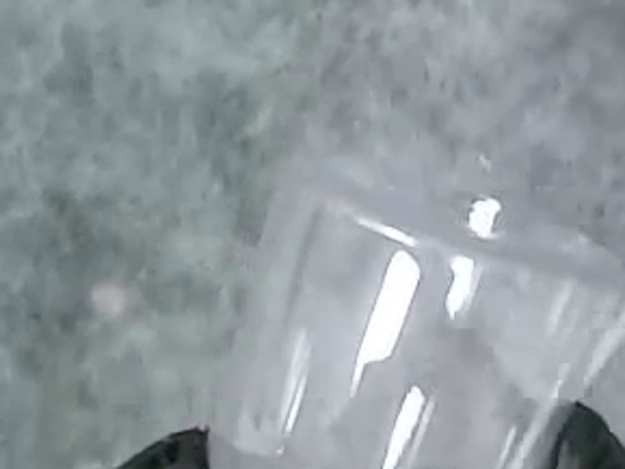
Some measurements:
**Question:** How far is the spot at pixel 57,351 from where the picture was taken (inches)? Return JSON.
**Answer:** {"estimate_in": 7.7}

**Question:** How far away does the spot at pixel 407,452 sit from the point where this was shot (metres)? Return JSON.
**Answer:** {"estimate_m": 0.157}

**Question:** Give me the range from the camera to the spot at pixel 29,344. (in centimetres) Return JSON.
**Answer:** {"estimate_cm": 19.6}

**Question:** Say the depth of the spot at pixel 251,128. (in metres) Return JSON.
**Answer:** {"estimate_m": 0.181}

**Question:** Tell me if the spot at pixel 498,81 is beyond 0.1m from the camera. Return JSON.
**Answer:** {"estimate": true}

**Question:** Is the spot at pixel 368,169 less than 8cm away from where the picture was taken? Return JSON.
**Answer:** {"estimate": false}

